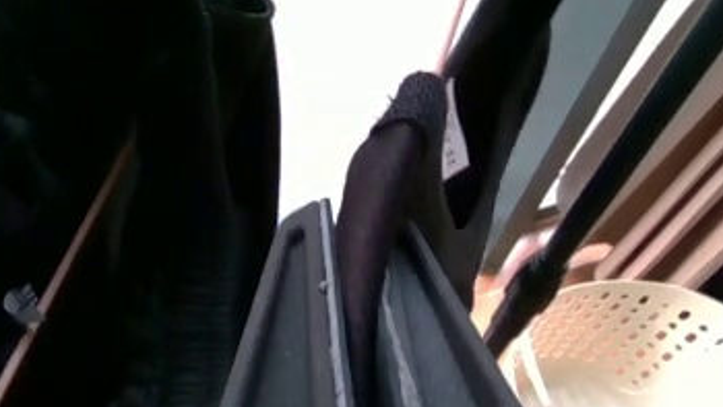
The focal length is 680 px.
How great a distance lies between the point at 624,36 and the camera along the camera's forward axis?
83.4 cm

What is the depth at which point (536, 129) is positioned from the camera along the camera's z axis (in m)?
0.999

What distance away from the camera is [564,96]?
3.012 ft

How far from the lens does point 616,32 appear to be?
2.720 feet

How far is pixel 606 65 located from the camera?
0.867 m
